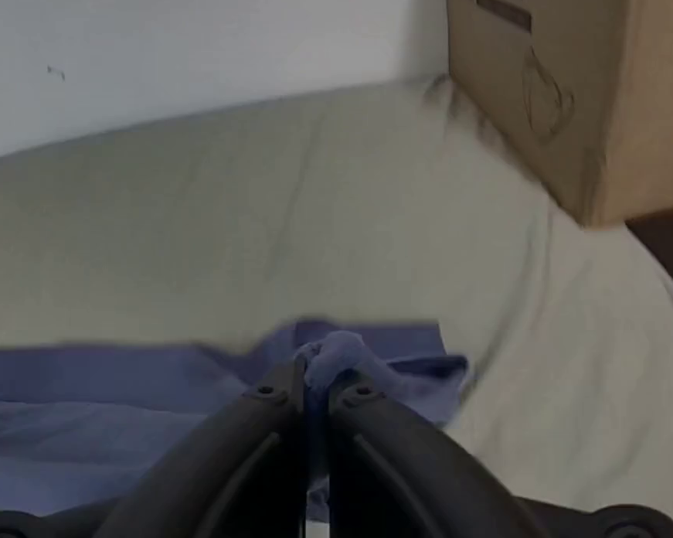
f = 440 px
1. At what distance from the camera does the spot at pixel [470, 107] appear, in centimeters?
78.4 cm
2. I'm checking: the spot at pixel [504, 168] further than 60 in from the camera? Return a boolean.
false
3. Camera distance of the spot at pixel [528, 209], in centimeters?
53.8 cm
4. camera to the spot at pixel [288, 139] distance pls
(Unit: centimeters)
75.8 cm
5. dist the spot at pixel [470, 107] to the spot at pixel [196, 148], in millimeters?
532 mm
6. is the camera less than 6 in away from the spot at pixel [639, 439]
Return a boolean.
false
